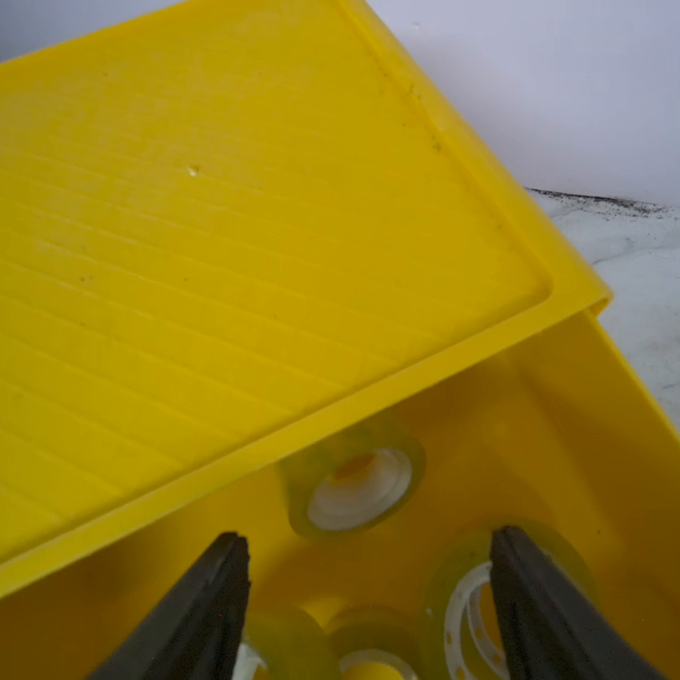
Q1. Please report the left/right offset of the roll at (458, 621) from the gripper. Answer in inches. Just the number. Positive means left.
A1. -0.9

